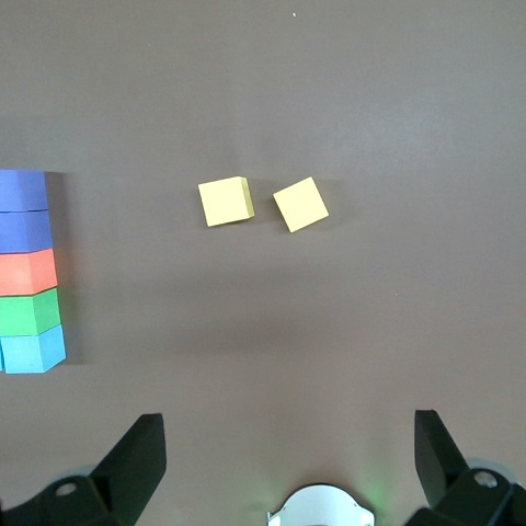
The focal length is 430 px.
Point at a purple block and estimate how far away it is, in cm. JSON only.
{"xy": [14, 232], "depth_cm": 61.9}
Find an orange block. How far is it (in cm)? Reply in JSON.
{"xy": [20, 274], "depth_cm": 62.8}
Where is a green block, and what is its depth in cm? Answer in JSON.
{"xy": [22, 315], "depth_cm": 63.8}
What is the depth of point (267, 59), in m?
0.629
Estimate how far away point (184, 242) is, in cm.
67.7
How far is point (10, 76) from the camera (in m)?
0.637
